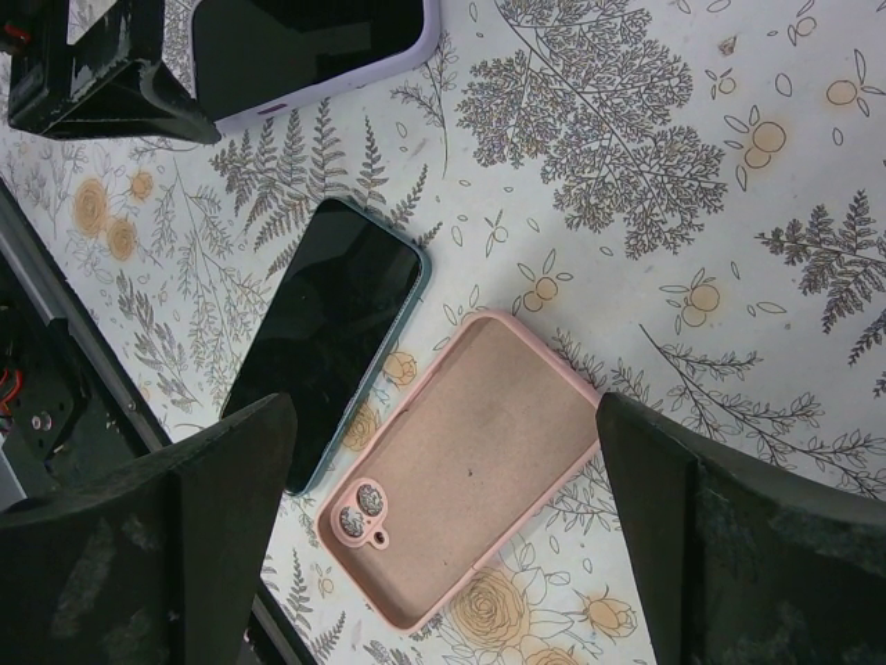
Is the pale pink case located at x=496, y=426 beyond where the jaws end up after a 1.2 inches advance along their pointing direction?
Yes

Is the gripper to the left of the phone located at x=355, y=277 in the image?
No

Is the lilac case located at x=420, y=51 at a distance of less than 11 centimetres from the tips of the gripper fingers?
No

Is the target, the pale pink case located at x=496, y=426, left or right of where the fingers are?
right

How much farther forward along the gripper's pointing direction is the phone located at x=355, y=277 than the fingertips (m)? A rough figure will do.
0.11

